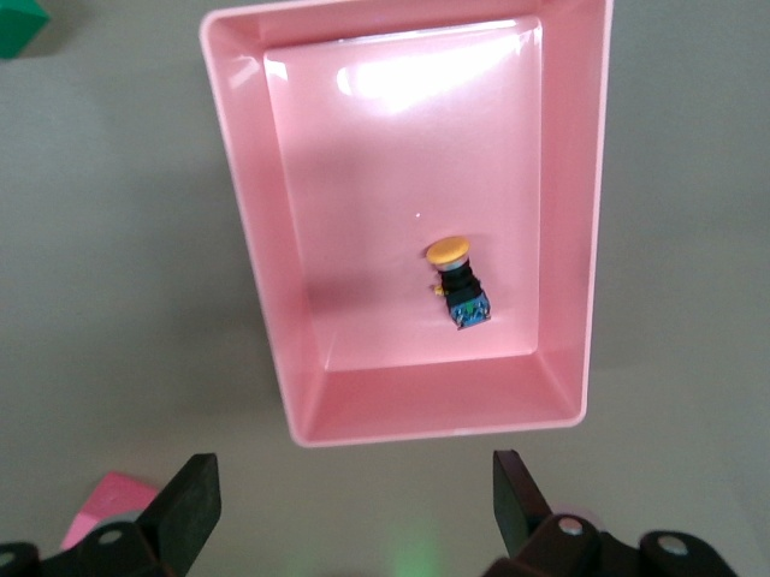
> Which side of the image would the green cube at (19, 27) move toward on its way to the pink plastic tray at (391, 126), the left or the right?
right
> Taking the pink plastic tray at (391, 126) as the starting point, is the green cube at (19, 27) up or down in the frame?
up
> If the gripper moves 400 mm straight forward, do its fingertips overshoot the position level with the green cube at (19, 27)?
yes
